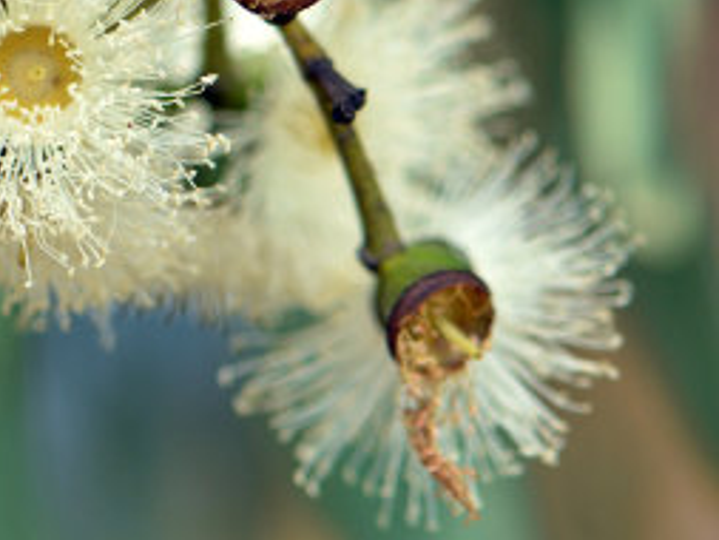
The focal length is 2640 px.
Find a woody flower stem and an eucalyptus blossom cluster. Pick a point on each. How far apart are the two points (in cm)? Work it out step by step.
Woody flower stem: at (348, 140), depth ≈ 15.9 cm
Eucalyptus blossom cluster: at (123, 24), depth ≈ 15.6 cm
Offset in the image plane ≈ 1.5 cm
Depth offset = 15.9 - 15.6 = 0.3 cm
Distance = √(offset in the image plane² + depth offset²) = √(1.5² + 0.3²) = 1.5 cm
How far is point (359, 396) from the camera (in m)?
0.182
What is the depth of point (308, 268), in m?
0.177
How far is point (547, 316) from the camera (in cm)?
18.5
